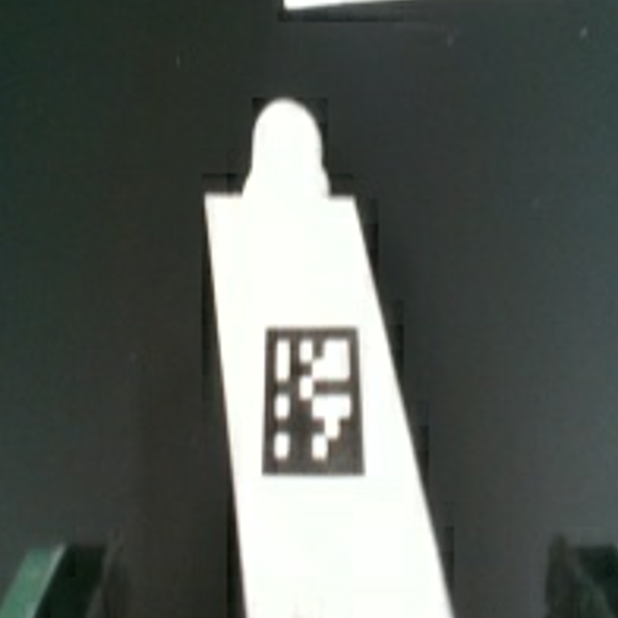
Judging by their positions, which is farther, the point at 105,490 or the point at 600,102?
the point at 600,102

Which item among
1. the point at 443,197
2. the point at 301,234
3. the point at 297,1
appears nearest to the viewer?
the point at 301,234

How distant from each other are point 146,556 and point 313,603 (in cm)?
5.9

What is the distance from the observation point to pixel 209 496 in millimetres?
131

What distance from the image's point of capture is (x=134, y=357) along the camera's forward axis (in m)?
0.145

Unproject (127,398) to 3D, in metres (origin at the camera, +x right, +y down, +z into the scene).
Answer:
(-0.051, 0.014, 0.141)

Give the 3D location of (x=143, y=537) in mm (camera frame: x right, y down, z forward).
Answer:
(-42, 33, 127)

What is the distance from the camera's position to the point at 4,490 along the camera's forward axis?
13.2 cm

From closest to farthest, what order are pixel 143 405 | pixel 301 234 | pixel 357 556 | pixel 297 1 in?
pixel 357 556
pixel 301 234
pixel 143 405
pixel 297 1

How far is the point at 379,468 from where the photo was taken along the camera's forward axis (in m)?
0.094

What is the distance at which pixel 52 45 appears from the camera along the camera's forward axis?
192 mm

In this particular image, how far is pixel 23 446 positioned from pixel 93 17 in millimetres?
105

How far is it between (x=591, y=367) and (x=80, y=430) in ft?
0.472

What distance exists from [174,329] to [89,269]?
0.031 meters

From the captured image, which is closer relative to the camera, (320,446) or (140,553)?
(320,446)

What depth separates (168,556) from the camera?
0.126 meters

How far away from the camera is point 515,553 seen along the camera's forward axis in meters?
0.125

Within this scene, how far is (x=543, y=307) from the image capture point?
5.91 inches

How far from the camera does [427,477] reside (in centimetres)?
13.2

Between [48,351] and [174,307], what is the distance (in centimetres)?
3.7

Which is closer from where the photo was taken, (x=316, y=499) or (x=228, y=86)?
(x=316, y=499)

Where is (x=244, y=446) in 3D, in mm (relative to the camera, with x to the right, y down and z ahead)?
(-12, 15, 95)
